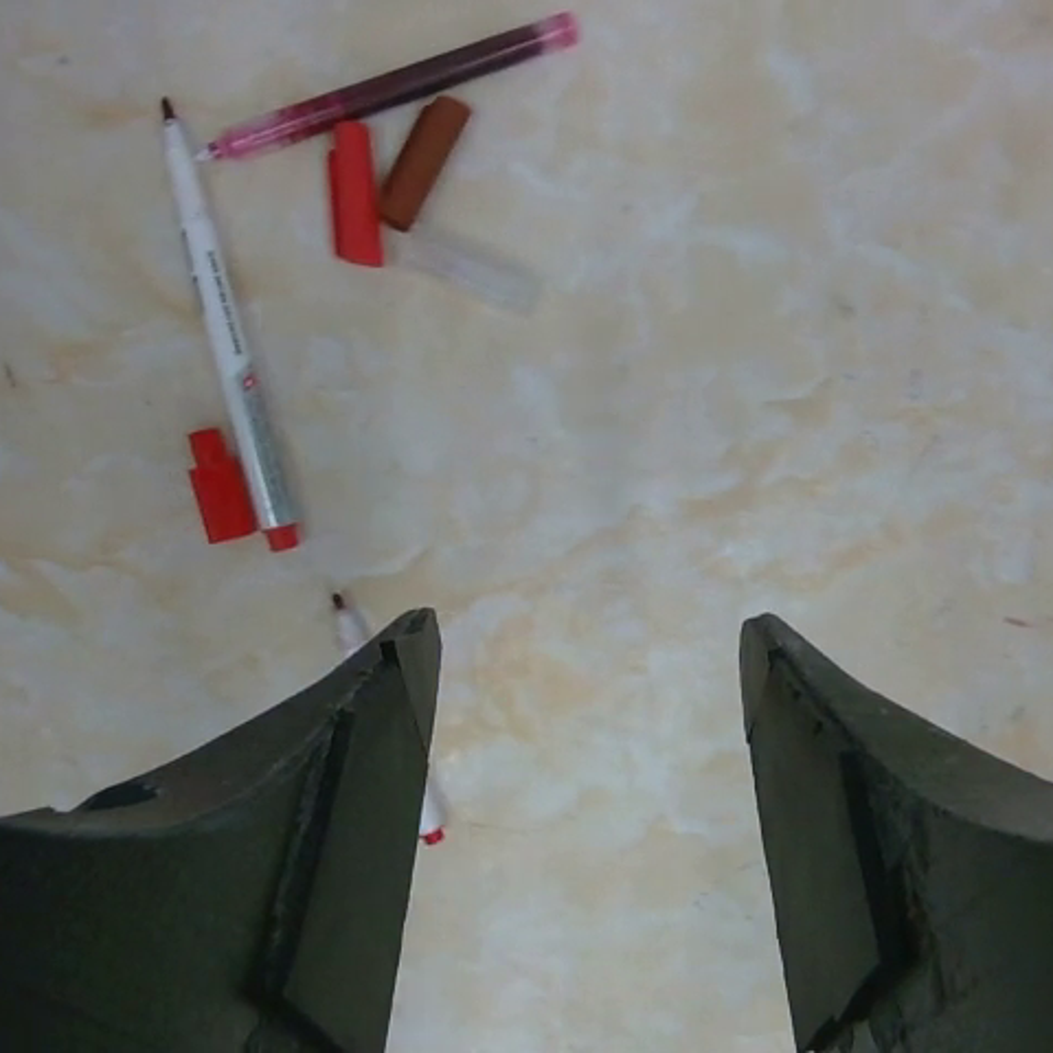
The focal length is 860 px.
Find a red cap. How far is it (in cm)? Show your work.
Pixel: (349, 159)
Opposite edges: (347, 121), (360, 263)
Apparent size = √((360 − 347)² + (263 − 121)²) = 143 px
True size ≈ 4.1 cm
Distance from the camera = focal length × true size ÷ apparent size = 860 × 4.1 ÷ 143 = 24.7 cm
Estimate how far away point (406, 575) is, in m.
0.28
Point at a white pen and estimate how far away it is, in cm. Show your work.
Pixel: (277, 516)
Opposite edges: (162, 106), (285, 546)
Apparent size = √((285 − 162)² + (546 − 106)²) = 457 px
True size ≈ 13.2 cm
Distance from the camera = focal length × true size ÷ apparent size = 860 × 13.2 ÷ 457 = 24.8 cm
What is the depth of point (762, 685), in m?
0.13
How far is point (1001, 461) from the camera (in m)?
0.31
